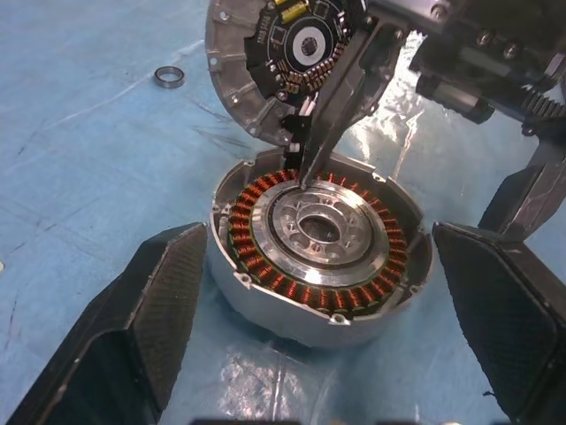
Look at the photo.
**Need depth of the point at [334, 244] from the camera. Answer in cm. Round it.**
14 cm or so.

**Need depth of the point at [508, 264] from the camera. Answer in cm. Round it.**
7 cm or so.

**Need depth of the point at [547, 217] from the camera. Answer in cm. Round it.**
13 cm or so.

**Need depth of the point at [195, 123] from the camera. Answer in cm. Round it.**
21 cm or so.

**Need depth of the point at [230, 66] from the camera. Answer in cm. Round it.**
14 cm or so.

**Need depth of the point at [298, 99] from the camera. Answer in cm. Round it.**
16 cm or so.

